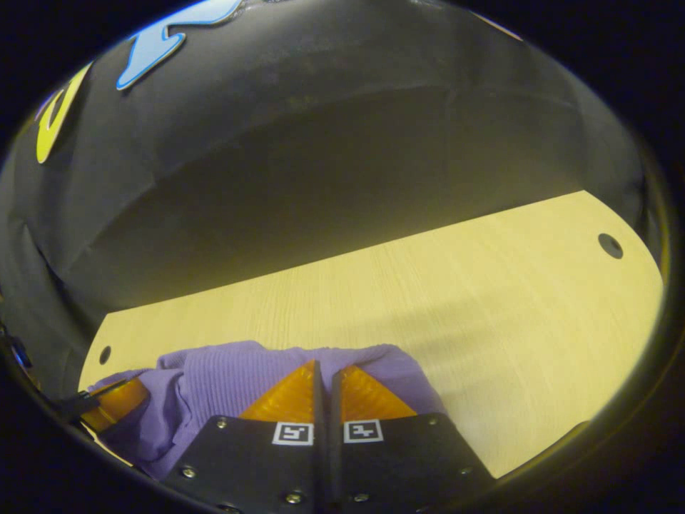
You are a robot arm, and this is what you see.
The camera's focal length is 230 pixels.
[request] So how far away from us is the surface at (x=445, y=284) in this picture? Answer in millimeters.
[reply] 202 mm
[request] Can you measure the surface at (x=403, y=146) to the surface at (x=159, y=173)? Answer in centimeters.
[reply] 26.8 cm
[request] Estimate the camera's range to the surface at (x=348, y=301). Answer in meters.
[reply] 0.220 m
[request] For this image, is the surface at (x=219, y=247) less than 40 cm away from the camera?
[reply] yes
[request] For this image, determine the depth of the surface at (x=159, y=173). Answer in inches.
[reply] 7.2 in
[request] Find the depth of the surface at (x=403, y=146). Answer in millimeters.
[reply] 201 mm
